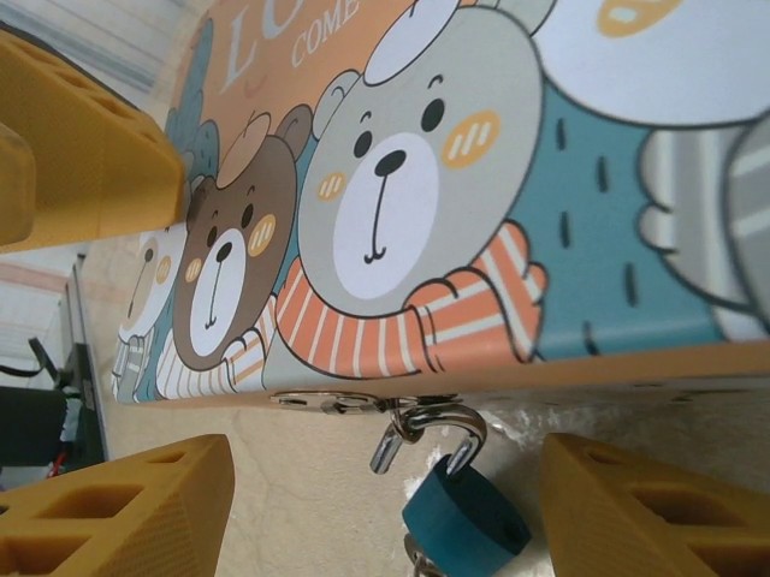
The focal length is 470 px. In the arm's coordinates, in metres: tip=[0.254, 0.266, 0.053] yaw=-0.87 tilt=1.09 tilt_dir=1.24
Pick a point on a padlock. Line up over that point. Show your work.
Padlock: pixel (468, 524)
Spot straight below the gripper: (446, 467)
Offset right in the image ≈ 0.005 m
Offset up in the image ≈ -0.011 m
Image right, in the arm's axes = (cos(yaw), sin(yaw)) = (cos(-0.87), sin(-0.87)) = (0.645, -0.764)
Image up, in the arm's axes = (-sin(yaw), cos(yaw)) = (0.764, 0.645)
Move = offset right * image right + offset up * image up = 0.005 * (0.645, -0.764) + (-0.011) * (0.764, 0.645) = (-0.005, -0.011) m
New position = tip + move = (0.254, 0.266) + (-0.005, -0.011) = (0.249, 0.255) m
Length of the move = sqrt((-0.005)^2 + (-0.011)^2) = 0.012 m
Lined up to begin with (within 0.02 m)? 0.012 < 0.02, so yes
